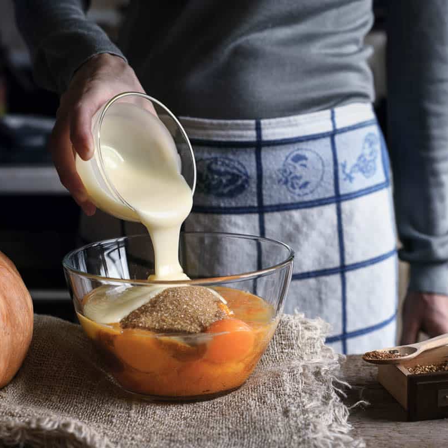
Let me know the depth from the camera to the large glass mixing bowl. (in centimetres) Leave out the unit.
97

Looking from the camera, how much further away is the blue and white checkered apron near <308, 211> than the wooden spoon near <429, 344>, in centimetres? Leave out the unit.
34

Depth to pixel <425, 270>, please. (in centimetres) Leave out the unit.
147

